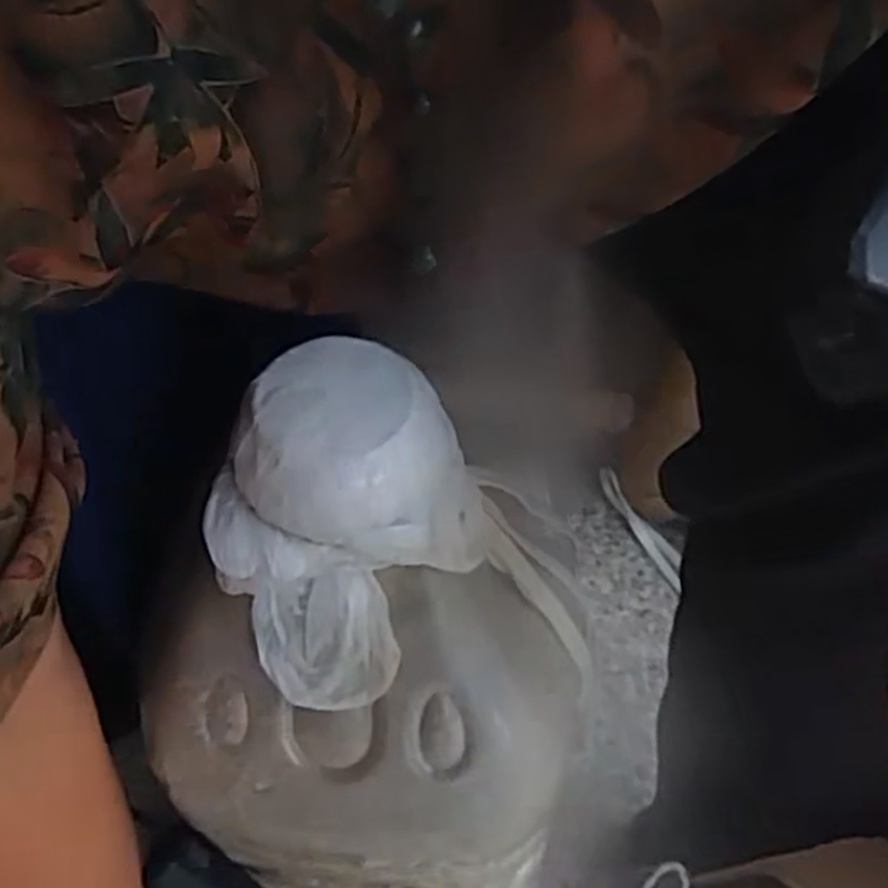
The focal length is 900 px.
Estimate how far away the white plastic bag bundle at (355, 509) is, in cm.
30.2
